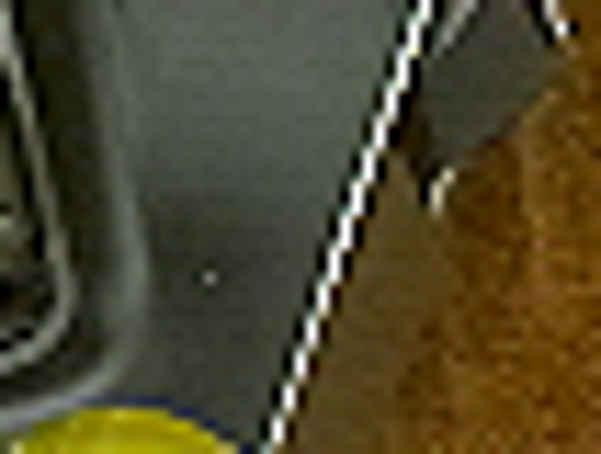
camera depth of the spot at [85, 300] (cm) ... 48.1
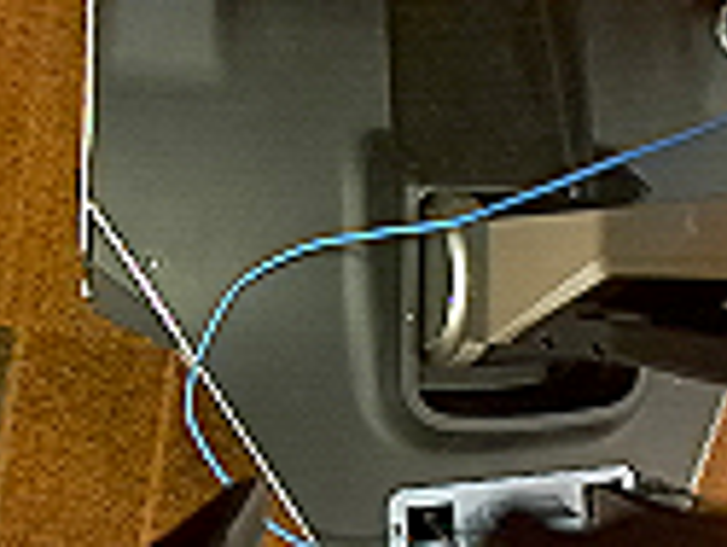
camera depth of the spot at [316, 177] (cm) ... 39.9
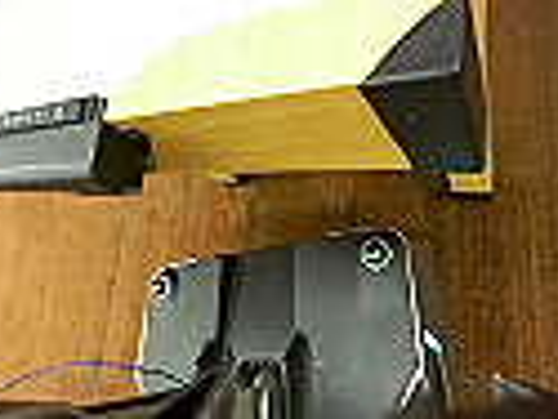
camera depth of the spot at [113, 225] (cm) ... 163.4
